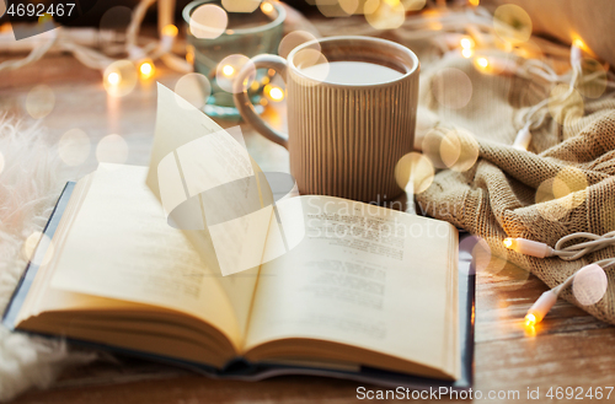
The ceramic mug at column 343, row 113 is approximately 110 millimetres in width.
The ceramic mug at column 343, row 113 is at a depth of 436 millimetres.
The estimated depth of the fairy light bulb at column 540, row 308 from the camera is 402 millimetres.
